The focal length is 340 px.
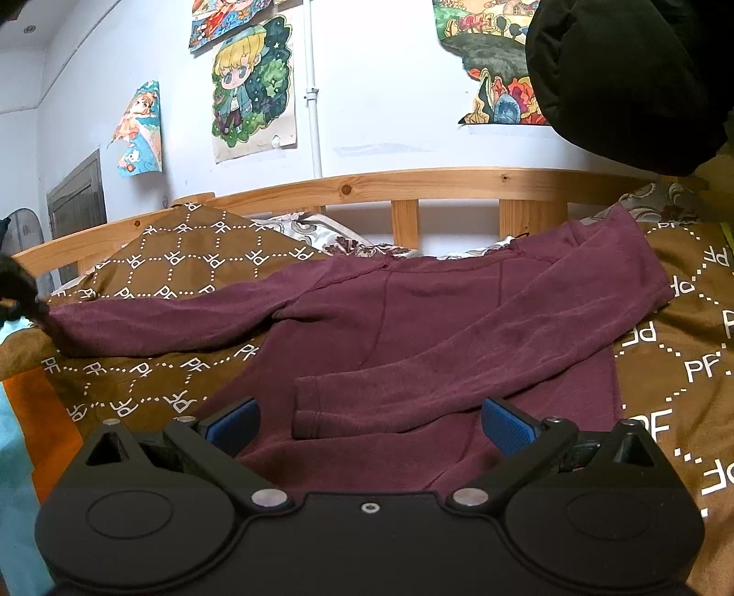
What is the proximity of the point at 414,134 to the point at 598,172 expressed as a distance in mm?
345

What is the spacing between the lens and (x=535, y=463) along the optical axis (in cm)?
6.6

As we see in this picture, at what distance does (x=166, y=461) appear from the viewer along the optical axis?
7.5 cm

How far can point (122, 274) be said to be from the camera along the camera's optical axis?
1.465 feet

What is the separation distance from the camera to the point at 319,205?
63.8 cm

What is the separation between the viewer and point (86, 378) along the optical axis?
306 millimetres

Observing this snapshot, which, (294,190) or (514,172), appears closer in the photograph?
(514,172)

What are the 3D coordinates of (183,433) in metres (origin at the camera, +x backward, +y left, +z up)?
(-0.077, 0.050, -0.031)

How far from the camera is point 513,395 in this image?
0.768 feet

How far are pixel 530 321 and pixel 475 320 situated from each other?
0.058 metres

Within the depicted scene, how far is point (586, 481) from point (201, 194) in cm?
90.2

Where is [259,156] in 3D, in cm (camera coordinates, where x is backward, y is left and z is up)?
(-71.4, 26.2, 37.1)

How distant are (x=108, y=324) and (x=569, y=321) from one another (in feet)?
1.744

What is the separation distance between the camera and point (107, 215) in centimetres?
102.8

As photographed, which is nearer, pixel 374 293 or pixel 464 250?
pixel 374 293

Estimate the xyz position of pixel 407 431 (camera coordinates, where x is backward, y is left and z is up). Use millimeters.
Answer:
(-222, -24, -78)

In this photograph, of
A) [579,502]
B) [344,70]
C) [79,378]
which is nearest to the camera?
[579,502]

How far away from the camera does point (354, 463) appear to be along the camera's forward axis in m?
0.198

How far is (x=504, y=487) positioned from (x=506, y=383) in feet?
0.629

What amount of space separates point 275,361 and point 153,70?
1.105 m

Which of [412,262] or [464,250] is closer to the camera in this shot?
[412,262]

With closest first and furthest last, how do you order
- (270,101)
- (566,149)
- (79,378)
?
1. (79,378)
2. (566,149)
3. (270,101)

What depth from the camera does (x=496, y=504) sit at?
5.4cm
